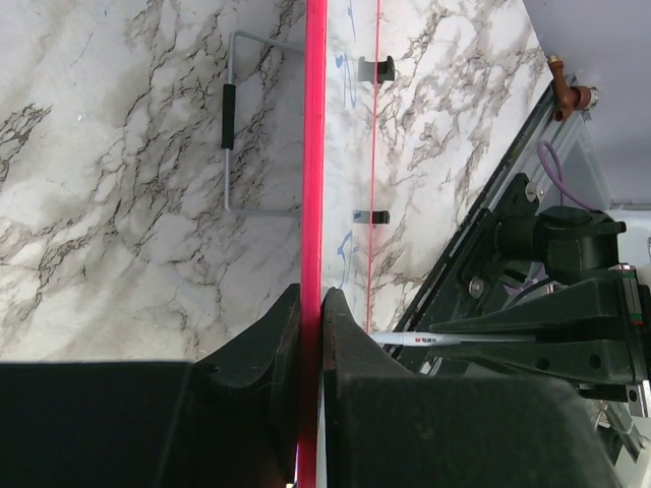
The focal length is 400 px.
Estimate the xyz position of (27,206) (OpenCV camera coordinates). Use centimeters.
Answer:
(-20.2, -2.8, 26.4)

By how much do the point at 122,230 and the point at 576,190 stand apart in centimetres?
69.8

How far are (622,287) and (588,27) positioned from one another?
1.778ft

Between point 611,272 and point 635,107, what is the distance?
1.861 ft

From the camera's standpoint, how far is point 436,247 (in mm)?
496

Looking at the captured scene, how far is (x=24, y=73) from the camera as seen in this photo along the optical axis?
25.8 cm

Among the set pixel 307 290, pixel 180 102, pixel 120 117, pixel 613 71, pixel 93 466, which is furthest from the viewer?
pixel 613 71

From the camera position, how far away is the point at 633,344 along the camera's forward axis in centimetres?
20.5

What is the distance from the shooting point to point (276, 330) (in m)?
0.102

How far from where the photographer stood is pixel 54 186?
0.892ft

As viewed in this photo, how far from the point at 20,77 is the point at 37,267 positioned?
12.5cm

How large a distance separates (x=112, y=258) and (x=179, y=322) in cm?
7.3

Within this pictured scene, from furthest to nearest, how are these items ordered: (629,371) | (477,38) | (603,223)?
(477,38) → (603,223) → (629,371)

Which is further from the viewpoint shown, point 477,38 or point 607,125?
point 607,125

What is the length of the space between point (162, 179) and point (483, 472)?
1.051 ft

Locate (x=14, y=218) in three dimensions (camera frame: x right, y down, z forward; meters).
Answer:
(-0.208, -0.020, 0.261)

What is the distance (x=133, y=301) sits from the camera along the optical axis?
30.6 cm

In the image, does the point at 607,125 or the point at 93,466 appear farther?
the point at 607,125

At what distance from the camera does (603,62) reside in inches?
23.45

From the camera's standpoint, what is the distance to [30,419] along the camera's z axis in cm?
3.6

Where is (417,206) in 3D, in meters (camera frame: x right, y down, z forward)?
(0.106, -0.050, 0.472)

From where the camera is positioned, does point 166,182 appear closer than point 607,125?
Yes

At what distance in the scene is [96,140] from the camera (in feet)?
0.929
